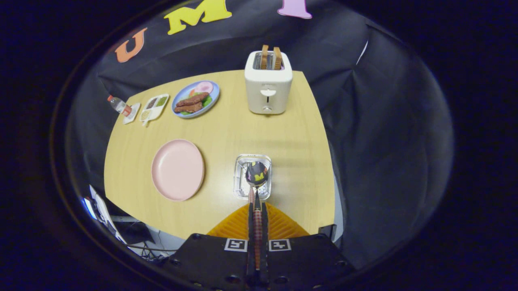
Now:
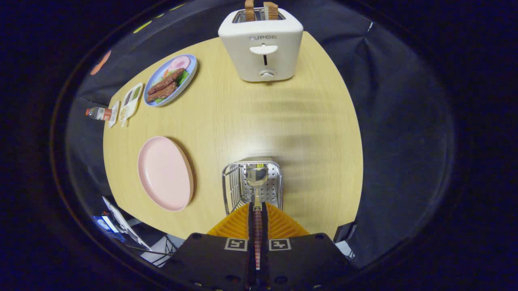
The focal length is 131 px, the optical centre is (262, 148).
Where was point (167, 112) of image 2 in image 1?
[191, 123]
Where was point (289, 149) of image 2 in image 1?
[278, 164]
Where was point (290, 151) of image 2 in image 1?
[279, 166]
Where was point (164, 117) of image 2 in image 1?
[187, 127]
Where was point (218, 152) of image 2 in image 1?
[226, 158]
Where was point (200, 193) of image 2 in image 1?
[205, 189]
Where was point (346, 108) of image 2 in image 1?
[322, 135]
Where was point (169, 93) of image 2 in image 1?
[196, 109]
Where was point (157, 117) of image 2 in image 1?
[181, 126]
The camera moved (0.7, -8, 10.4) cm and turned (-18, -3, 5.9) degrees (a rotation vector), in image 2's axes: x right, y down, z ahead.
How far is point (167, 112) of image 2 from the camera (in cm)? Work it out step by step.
In image 1: (191, 123)
Lens distortion: too large to triangulate
Depth ≈ 27.1 cm
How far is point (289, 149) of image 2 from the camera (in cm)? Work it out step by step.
In image 1: (278, 164)
Lens distortion: small
Corrected for the turn = (278, 164) rotated by (18, 3, -5.9) degrees = (285, 120)
Shift in y = 120 - 149 = -29 px
Pixels from centre = 120 - 148 = -28 px
Depth = (focal length × move down - pixels from centre × move ahead) / shift = (131 × (-8) - (-28) × 10.4) / (-29) = (-1048 - (-291.2)) / (-29) = -756.8 / (-29) = 26.1 cm
